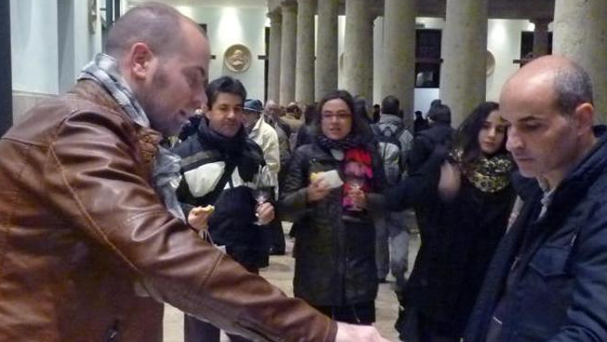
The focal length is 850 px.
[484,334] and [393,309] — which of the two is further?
[393,309]

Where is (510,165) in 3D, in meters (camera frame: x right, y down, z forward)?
(1.05, -0.03, 4.33)

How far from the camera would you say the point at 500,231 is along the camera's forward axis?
4.40 metres

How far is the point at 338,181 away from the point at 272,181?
389 mm

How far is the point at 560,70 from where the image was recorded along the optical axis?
211 cm

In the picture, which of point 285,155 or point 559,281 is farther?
point 285,155

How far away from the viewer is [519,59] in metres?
32.0

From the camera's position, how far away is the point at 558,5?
23.2 ft

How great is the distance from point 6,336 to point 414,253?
8898 mm

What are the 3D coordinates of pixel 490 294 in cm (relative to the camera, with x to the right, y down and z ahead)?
(51, 34, 234)

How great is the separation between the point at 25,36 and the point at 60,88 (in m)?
4.07

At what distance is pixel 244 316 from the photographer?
5.25ft

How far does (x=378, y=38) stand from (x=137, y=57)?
28.3m

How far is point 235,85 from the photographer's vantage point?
4.60 m

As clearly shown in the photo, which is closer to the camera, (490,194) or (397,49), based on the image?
(490,194)

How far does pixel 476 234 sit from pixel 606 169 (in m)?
2.34

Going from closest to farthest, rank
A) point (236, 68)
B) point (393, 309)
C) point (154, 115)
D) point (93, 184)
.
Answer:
1. point (93, 184)
2. point (154, 115)
3. point (393, 309)
4. point (236, 68)

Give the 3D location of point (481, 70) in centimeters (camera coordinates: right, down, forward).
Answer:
(237, -133, 1140)

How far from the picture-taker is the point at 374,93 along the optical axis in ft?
84.3

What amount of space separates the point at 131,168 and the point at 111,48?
34cm

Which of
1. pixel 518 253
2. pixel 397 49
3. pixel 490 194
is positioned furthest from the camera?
pixel 397 49

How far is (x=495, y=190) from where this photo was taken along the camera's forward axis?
4.31m

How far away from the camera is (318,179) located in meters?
4.66
